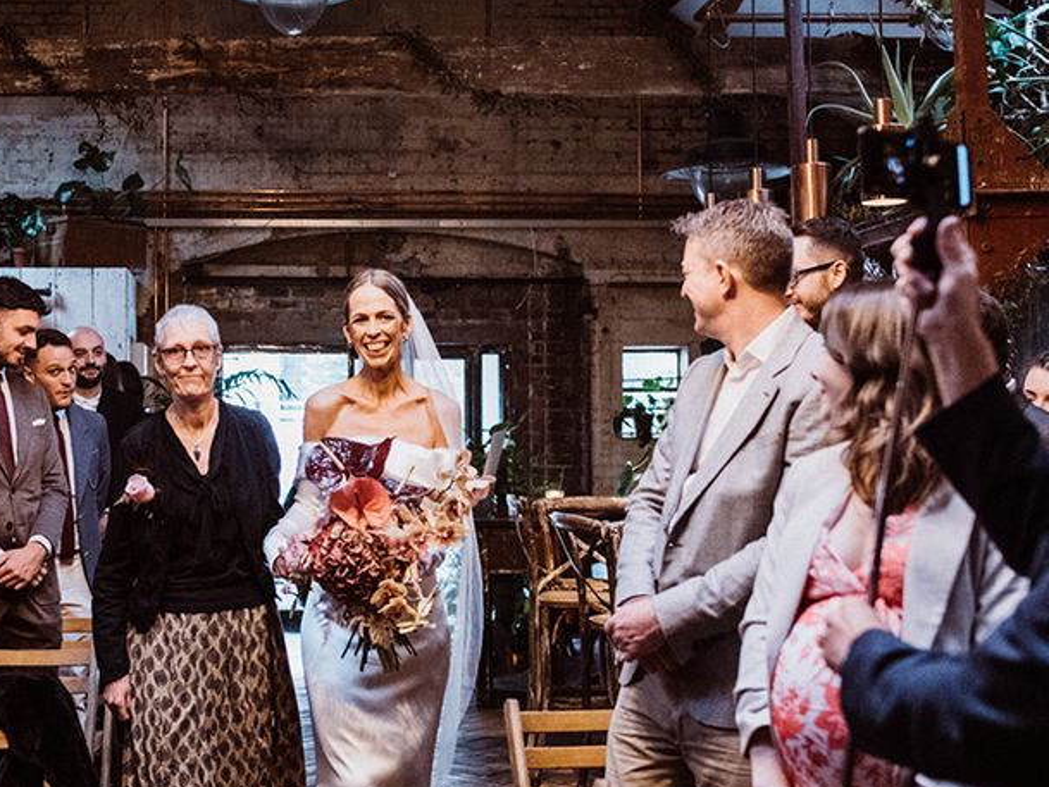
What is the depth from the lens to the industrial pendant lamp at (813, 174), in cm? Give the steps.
Opposite edges: (810, 137), (810, 220)
Physical size across the view: about 32.7 cm
Size in the image = 220 - 137 = 83 px
Focal length: about 1490 px
Depth = focal length * physical size / size in the image = 1490 * 32.7 / 83 = 587.0 cm
